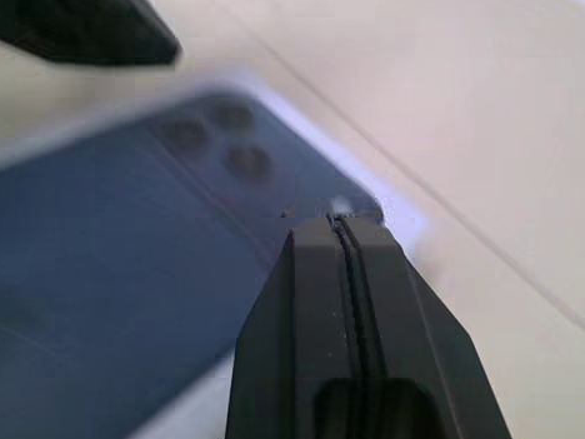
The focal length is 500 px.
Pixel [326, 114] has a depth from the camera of 0.231 metres.
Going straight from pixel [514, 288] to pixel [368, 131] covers 0.093 metres.
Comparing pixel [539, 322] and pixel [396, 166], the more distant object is pixel [396, 166].
